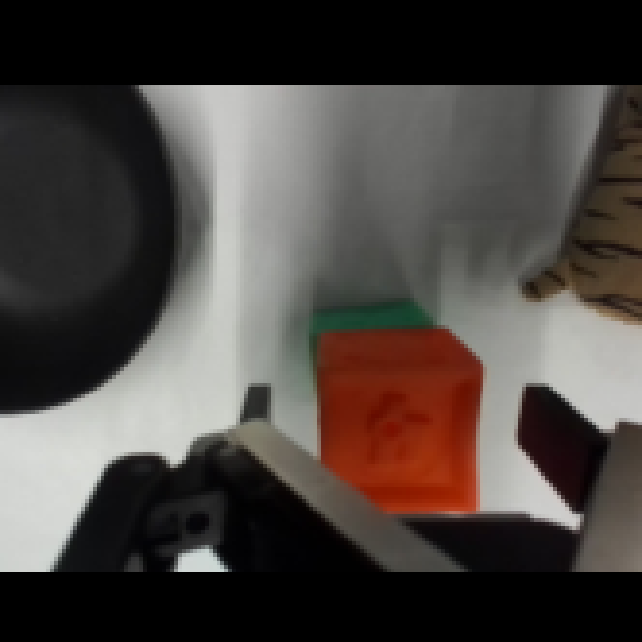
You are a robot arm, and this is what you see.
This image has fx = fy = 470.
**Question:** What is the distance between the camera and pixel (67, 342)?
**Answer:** approximately 24.8 centimeters

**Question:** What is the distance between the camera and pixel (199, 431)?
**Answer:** approximately 27.5 centimeters

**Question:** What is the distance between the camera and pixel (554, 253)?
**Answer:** approximately 25.1 centimeters

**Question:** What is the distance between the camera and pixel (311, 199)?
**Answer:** approximately 24.7 centimeters

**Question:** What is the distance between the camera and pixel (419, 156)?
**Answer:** approximately 24.2 centimeters

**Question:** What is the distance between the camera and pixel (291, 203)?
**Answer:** approximately 24.7 centimeters

